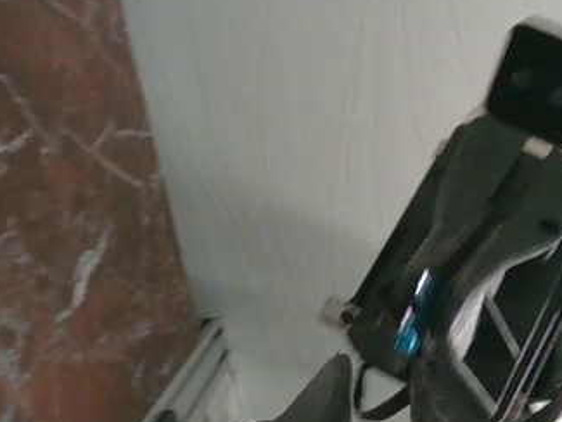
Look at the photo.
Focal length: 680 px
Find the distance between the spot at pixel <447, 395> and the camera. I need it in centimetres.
11.1 cm
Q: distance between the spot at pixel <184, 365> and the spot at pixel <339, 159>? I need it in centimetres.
27.2 cm
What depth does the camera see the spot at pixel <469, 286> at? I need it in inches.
6.5 in
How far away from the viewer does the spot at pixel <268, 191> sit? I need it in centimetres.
76.8 cm
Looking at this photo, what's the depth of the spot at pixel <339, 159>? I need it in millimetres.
749 mm
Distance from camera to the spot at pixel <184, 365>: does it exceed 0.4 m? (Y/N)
Y
